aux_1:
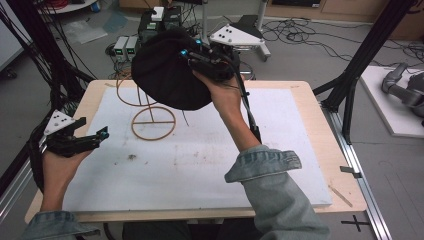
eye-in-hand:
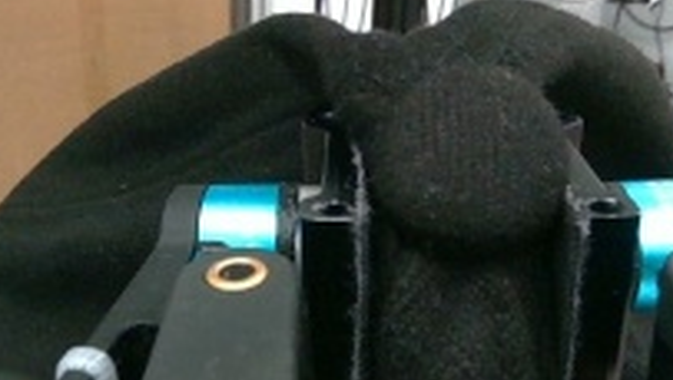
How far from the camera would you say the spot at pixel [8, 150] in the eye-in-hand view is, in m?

The depth is 1.75 m.

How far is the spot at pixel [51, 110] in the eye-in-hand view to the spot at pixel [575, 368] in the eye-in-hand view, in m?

Best guess: 1.82 m.

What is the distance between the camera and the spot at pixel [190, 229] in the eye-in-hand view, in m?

Roughly 0.08 m.

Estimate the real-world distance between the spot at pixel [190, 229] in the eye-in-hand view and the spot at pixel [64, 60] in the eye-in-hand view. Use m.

That's roughly 1.78 m.

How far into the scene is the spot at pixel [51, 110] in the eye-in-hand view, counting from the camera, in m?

The camera is 1.75 m from the spot at pixel [51, 110] in the eye-in-hand view.

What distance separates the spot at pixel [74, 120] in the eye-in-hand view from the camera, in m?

1.78 m from the camera.

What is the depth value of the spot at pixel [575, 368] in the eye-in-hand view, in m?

Maybe 0.09 m.

